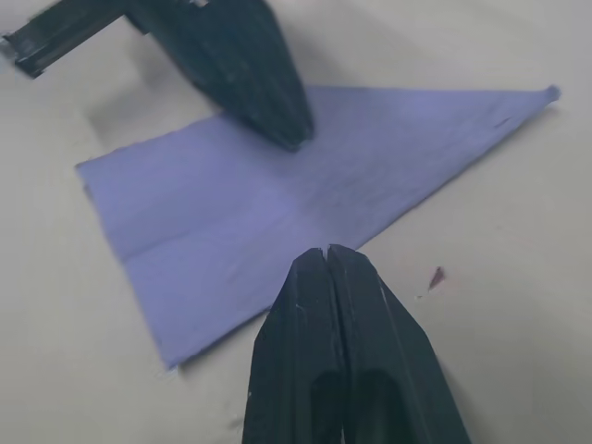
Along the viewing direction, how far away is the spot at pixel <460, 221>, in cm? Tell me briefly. Roughly 10.8 cm.
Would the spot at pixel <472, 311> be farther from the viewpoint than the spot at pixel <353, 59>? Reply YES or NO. NO
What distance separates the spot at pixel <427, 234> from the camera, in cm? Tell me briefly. The spot at pixel <427, 234> sits about 10.8 cm away.
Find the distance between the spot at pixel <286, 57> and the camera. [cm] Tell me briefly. 11.6 cm.
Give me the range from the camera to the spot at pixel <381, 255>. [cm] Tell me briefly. Roughly 10.7 cm.
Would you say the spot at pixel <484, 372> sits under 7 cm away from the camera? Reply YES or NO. NO
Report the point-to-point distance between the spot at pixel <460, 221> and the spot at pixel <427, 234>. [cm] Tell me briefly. roughly 1.1 cm
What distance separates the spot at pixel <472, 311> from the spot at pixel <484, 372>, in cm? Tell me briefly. Approximately 1.5 cm.
